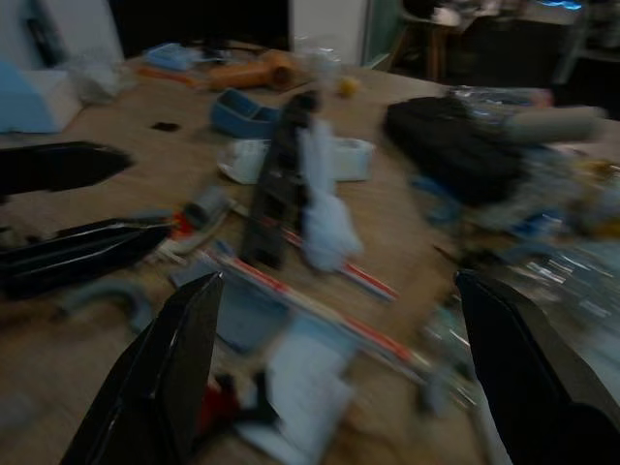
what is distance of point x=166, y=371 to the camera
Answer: 68 millimetres
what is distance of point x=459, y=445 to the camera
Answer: 191 millimetres
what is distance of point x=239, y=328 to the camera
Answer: 238 millimetres
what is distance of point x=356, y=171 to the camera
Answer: 379 millimetres
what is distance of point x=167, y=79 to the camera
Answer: 593 millimetres
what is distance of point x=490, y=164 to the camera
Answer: 330 millimetres
